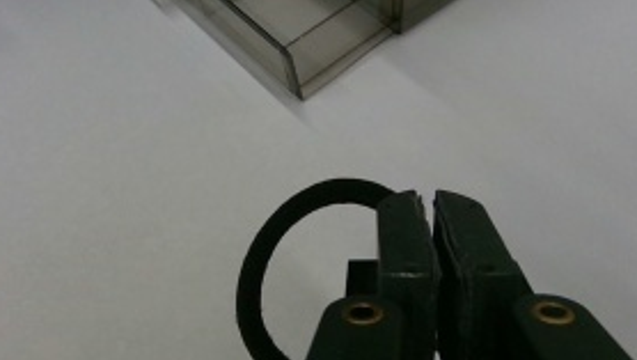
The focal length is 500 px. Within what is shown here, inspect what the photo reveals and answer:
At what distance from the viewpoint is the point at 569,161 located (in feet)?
0.670

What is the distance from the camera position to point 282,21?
0.264 m

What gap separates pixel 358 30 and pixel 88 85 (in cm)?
13.1

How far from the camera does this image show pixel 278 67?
23.0 centimetres

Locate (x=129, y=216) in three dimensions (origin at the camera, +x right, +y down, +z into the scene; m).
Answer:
(-0.075, 0.015, 0.211)

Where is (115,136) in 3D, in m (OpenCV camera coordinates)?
(-0.089, -0.019, 0.235)

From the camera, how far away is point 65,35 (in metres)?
0.274

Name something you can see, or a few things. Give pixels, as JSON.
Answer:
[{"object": "black rubber ring", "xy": [335, 186]}]

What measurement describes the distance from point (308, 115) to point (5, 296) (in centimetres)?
13.6

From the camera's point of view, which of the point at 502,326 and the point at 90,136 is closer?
the point at 502,326

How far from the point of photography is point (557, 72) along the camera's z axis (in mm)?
231

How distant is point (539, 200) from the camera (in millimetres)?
196

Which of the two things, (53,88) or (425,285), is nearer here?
(425,285)

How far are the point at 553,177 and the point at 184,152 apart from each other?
6.27 inches

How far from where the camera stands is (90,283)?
19.7cm

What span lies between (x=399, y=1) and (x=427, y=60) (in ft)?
0.101

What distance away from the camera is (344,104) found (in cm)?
23.3
